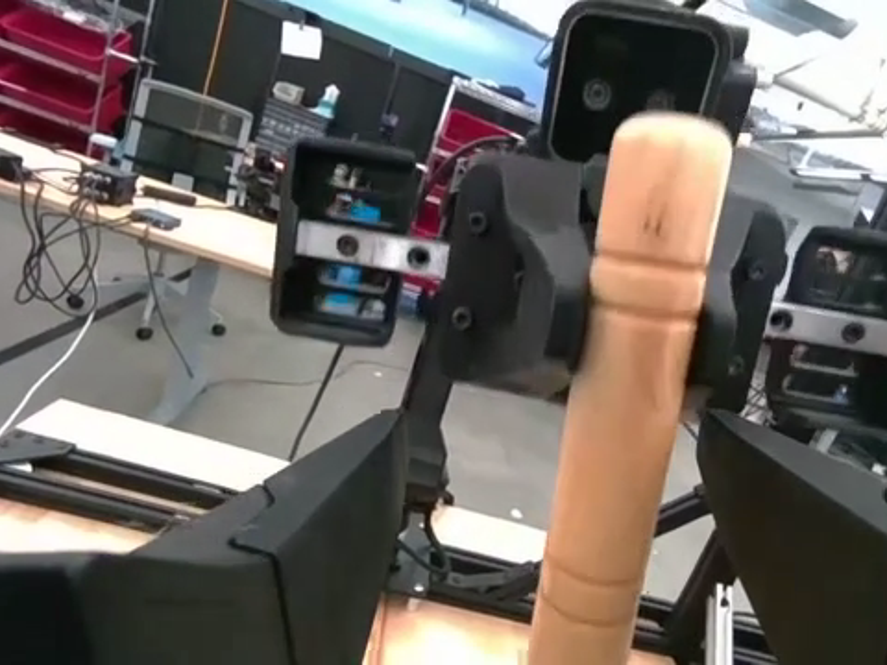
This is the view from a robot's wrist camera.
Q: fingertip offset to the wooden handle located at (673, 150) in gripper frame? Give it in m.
right 0.013m, up 0.052m, back 0.012m
